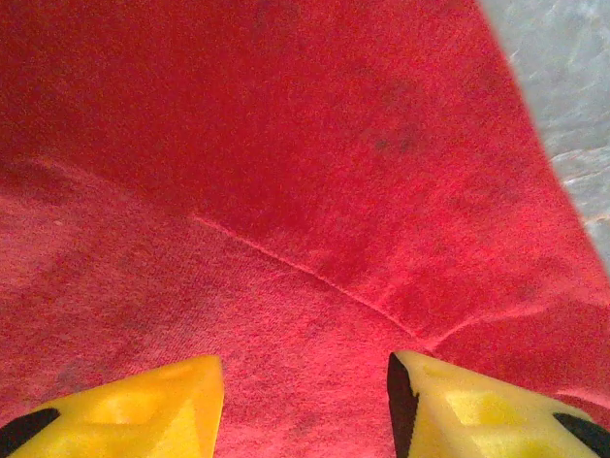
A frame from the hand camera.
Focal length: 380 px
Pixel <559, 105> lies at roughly 13.7 cm from the camera.
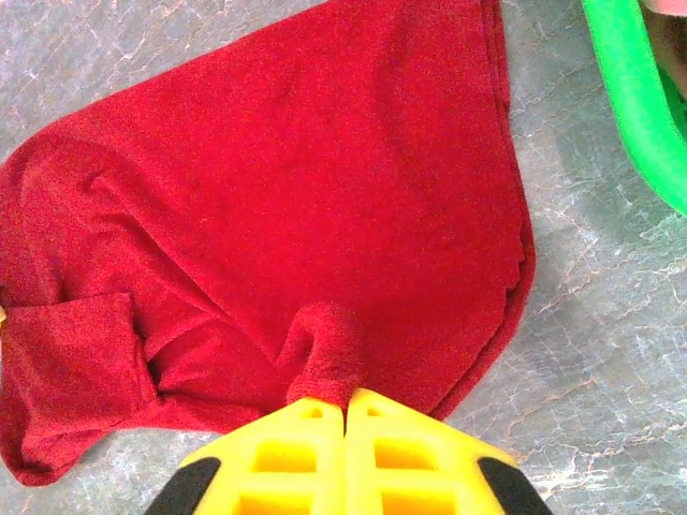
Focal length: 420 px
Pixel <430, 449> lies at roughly 7.0 cm from the camera.
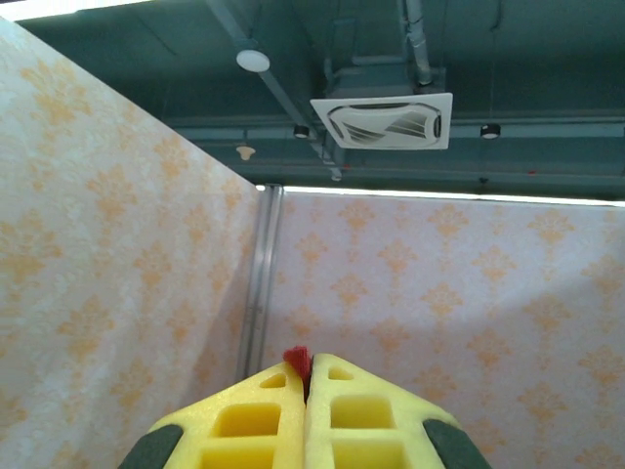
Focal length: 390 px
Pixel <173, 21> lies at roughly 305.4 cm from the camera.
